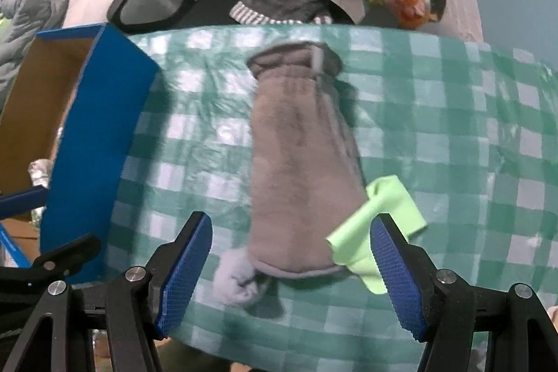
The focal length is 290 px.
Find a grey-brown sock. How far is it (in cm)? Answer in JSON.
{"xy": [308, 188], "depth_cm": 23.6}
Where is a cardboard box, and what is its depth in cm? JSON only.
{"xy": [85, 80], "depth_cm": 23.4}
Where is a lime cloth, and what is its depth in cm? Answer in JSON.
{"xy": [388, 196], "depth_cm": 23.2}
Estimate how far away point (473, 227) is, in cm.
23.0
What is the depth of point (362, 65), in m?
0.293
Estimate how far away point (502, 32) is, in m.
0.458
